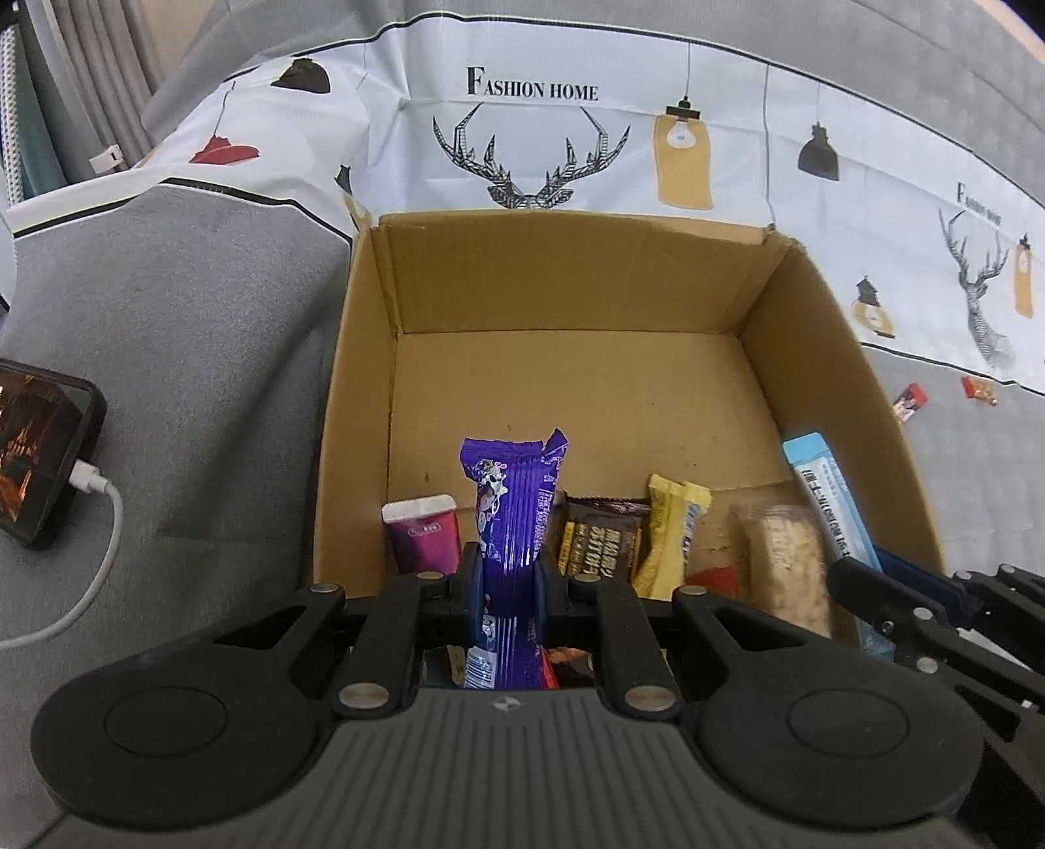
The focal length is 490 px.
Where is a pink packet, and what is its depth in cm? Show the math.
Position in the image: (422, 526)
Edges: (391, 540), (459, 532)
Span in pixels = √((459 - 391)² + (540 - 532)²) = 68 px
True span ≈ 3.7 cm
Distance = focal length × true span / span in pixels = 490 × 3.7 / 68 = 26.7 cm
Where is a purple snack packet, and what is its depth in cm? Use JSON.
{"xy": [516, 475], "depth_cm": 14.6}
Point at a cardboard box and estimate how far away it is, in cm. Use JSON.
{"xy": [676, 346], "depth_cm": 34.1}
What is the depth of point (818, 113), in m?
0.356
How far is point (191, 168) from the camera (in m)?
0.213
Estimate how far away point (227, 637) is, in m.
0.069
